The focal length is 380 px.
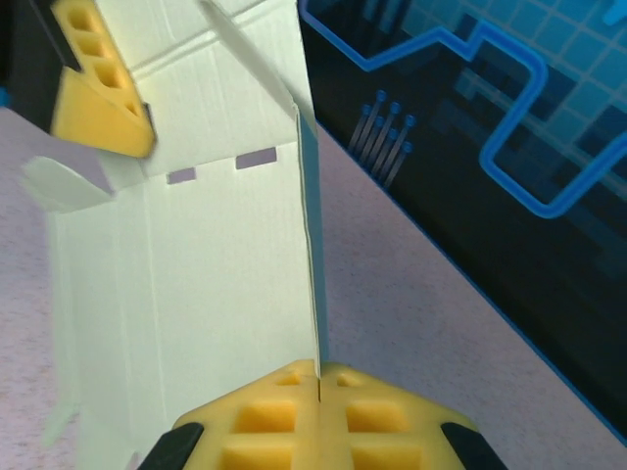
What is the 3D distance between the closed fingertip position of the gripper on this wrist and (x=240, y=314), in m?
0.058

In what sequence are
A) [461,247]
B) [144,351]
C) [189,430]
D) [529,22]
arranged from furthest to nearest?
1. [461,247]
2. [529,22]
3. [144,351]
4. [189,430]

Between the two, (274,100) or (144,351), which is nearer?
(274,100)

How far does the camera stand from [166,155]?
16.6 centimetres

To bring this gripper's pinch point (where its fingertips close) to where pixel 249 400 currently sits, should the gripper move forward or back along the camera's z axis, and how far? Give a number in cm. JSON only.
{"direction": "back", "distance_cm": 2.1}

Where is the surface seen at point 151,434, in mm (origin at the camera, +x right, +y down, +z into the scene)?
(-82, 98, 191)

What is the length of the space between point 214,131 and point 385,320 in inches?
16.43

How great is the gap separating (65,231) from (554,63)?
51.7 cm

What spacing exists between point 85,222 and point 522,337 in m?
0.570

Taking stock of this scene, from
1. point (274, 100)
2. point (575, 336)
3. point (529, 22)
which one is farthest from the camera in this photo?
point (575, 336)

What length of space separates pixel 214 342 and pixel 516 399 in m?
0.471

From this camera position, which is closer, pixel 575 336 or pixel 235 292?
pixel 235 292

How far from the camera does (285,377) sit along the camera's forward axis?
82 millimetres

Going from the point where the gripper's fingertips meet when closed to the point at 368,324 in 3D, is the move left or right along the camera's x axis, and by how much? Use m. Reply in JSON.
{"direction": "right", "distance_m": 0.069}

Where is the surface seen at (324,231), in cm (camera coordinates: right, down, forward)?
(1.5, -1.1, 58.8)

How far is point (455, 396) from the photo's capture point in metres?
0.465

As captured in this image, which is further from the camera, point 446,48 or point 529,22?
point 446,48

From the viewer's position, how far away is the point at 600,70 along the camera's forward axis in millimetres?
407

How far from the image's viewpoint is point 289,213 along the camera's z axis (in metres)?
0.125

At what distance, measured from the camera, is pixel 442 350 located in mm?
502

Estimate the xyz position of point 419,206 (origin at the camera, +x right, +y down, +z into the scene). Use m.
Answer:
(0.179, -0.056, 0.657)

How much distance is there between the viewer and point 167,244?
0.171 m

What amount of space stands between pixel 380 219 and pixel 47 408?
19.42 inches

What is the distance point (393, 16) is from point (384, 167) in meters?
0.241

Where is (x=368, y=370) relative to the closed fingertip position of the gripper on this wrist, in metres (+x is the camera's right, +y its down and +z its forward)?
(0.063, 0.123, 0.366)

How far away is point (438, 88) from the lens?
0.563 m

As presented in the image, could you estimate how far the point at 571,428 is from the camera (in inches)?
18.71
